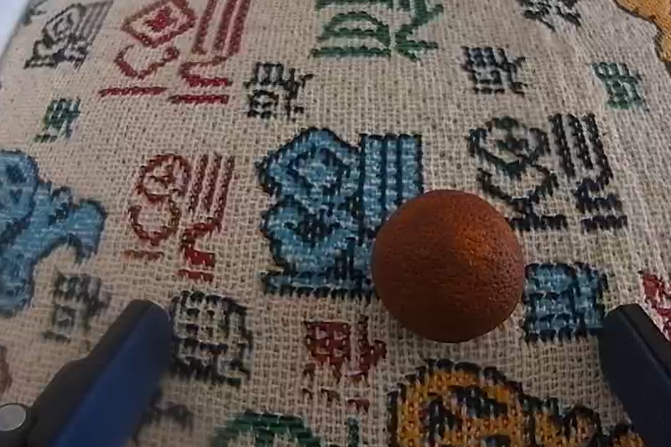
depth to the small rough orange fruit at pixel x=446, y=262 ... 9.3 cm
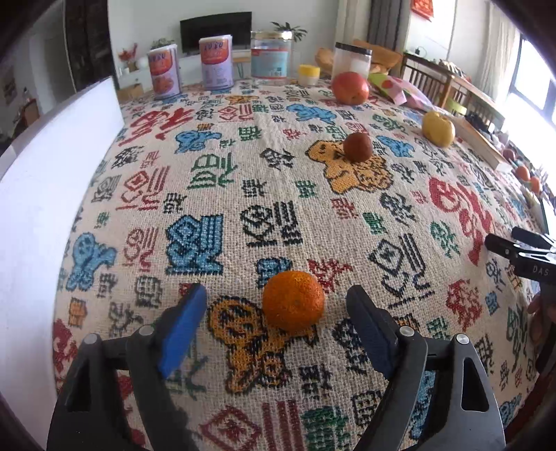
depth to the red apple at pixel x=350, y=88 ... 28.9 cm
